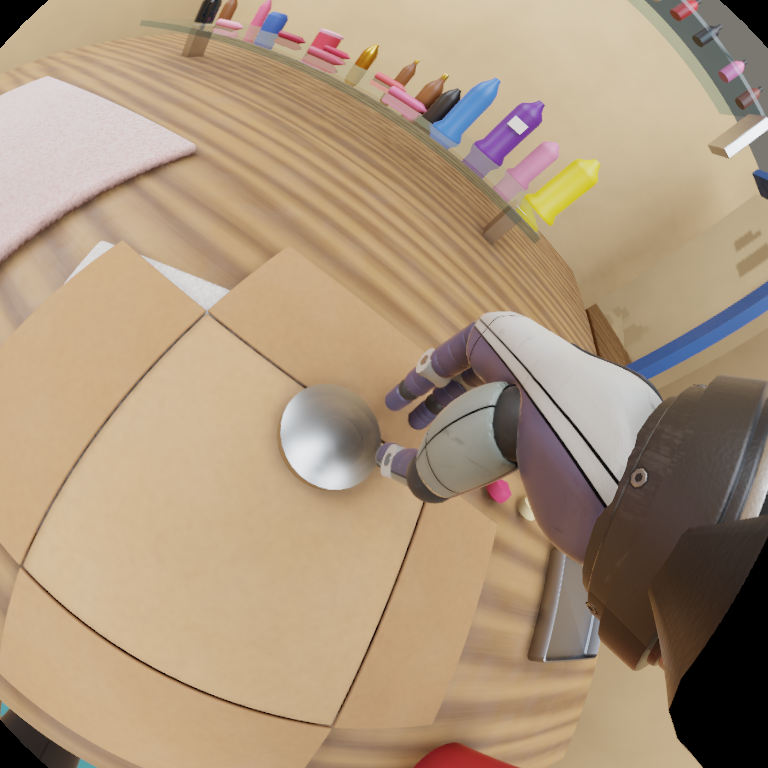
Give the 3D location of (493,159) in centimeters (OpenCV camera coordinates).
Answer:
(25.0, -51.3, 54.1)

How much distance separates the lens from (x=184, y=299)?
6.62 inches

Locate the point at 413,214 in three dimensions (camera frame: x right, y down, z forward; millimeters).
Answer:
(45, -261, 423)

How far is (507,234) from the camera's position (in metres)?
0.678

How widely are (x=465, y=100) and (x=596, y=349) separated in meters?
0.750

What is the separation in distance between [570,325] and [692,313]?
36.4cm

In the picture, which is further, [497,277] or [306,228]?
[497,277]

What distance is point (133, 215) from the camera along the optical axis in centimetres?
17.6

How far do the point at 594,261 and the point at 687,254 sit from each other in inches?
21.57

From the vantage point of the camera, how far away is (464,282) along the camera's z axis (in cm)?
41.1

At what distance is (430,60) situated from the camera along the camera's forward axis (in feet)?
2.294

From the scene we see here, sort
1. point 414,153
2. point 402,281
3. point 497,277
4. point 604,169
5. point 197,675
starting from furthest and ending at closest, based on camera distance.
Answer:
point 604,169
point 414,153
point 497,277
point 402,281
point 197,675

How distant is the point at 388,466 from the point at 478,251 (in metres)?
0.481

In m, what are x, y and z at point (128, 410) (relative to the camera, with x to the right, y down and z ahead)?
(-0.141, 0.015, 0.128)

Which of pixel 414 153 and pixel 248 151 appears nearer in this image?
pixel 248 151

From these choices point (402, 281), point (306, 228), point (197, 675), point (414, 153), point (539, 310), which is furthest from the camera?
point (414, 153)

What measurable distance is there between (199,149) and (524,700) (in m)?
0.734

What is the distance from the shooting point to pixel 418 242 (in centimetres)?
38.9

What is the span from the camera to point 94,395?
11.6cm

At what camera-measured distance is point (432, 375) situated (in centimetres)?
15.8

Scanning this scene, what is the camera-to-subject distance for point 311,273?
23.8 cm

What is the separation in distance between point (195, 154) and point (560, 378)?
1.348 feet

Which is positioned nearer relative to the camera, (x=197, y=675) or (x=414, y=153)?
(x=197, y=675)
